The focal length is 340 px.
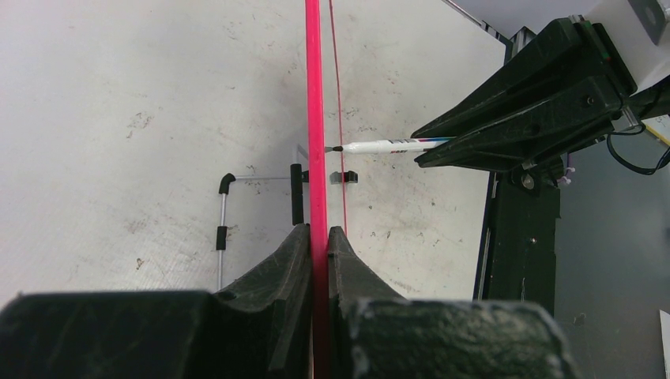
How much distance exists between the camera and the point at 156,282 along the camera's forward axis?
0.34 meters

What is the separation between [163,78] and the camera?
40.5cm

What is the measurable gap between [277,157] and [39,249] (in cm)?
25.6

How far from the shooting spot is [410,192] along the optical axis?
502 mm

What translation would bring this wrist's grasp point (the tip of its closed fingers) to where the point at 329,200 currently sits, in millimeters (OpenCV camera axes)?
(0, -9, 297)

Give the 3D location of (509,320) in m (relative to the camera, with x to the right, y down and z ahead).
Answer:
(0.016, 0.012, 0.032)

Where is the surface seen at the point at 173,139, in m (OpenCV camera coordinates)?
(-0.183, -0.063, 0.390)

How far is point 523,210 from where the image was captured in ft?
1.90

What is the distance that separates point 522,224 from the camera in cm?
56.9

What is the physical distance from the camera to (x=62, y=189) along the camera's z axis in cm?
33.4

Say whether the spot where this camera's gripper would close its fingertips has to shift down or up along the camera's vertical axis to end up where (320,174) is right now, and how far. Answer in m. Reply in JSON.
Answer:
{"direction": "up", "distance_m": 0.024}

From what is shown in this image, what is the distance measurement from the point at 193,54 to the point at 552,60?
15.51 inches

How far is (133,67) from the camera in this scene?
39.5 cm

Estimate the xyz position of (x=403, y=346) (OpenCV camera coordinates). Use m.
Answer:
(0.006, 0.014, 0.030)

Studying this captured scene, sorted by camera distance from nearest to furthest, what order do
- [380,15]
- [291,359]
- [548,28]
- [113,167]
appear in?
[291,359] < [548,28] < [113,167] < [380,15]

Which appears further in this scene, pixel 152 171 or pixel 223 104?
pixel 223 104

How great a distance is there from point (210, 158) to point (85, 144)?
0.408 ft

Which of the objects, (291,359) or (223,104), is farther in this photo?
(223,104)

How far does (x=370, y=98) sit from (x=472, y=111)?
0.974 feet

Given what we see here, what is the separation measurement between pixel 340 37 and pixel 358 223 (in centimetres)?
29.7

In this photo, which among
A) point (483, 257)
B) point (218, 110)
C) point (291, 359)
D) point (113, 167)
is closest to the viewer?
point (291, 359)

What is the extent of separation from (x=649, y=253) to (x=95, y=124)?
3.237 feet

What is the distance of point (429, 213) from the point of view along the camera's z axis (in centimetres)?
50.5

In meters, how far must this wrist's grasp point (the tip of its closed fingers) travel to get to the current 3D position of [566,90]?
0.17

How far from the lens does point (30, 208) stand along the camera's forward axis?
0.32 metres

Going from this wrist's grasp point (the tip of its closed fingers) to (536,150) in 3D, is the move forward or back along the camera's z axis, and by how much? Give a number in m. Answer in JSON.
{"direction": "forward", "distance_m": 0.096}
